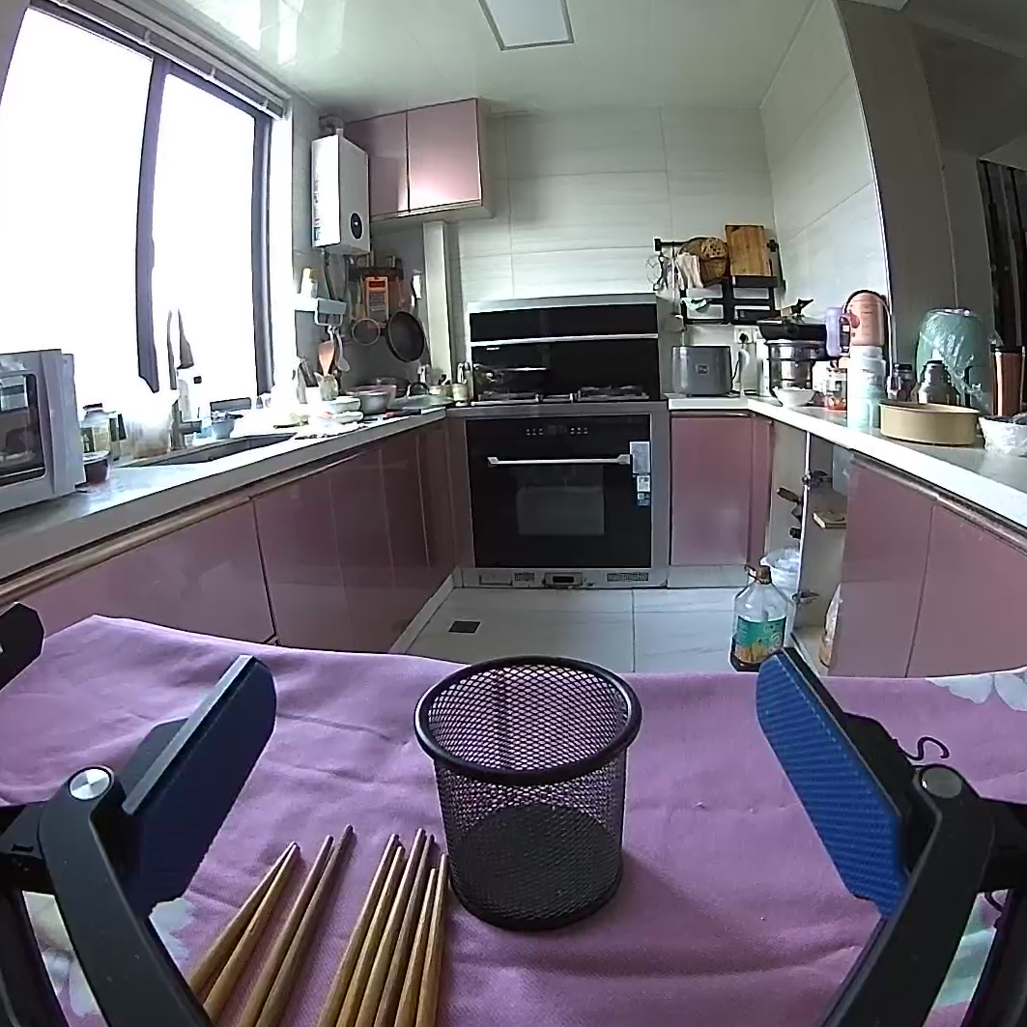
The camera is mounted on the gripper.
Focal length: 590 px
The oven at x=570, y=487 or the bamboo chopstick at x=393, y=844, farther from camera? The oven, by depth.
How much is the width of the oven at x=570, y=487? Around 0.81 m across.
